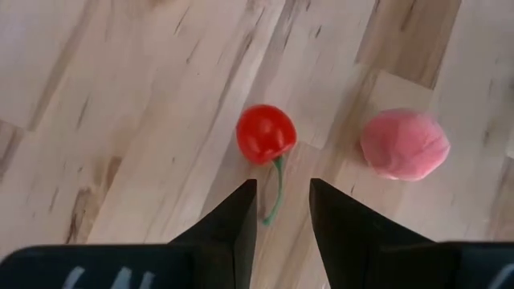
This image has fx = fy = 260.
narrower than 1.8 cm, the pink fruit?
No.

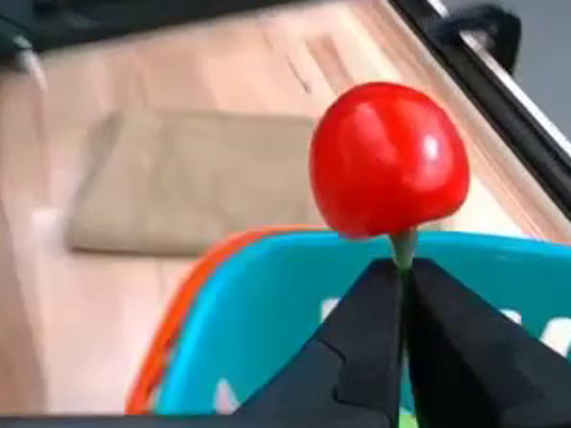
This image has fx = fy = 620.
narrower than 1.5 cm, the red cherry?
No.

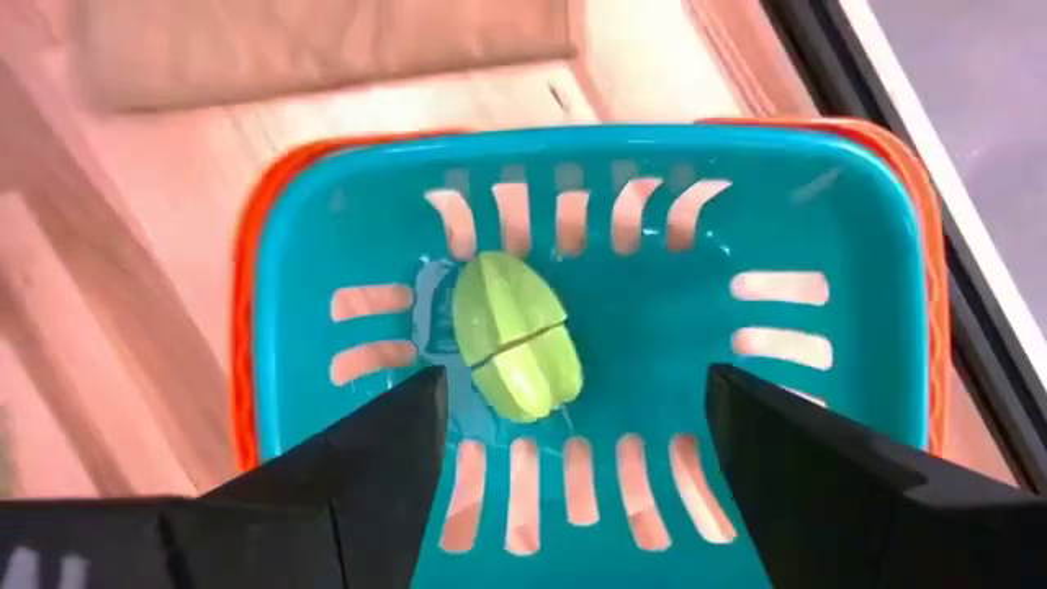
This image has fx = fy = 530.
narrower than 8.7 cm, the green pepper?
Yes.

